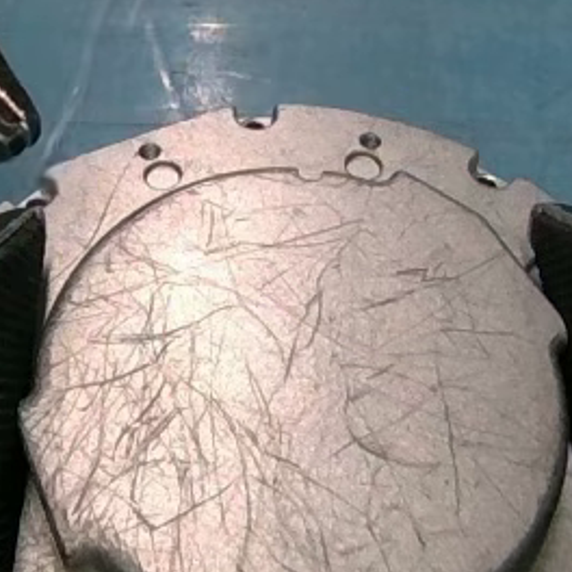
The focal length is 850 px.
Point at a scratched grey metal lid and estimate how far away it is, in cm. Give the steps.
Position in the image: (295, 421)
Edges: (28, 399), (558, 379)
Size in pixels = √((558 - 28)² + (399 - 379)²) = 530 px
Physical size ≈ 4.9 cm
Distance from the camera = focal length · physical size / size in pixels = 850 · 4.9 / 530 = 7.9 cm
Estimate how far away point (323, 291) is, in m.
0.085
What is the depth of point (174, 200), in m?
0.095
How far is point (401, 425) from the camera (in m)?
0.075
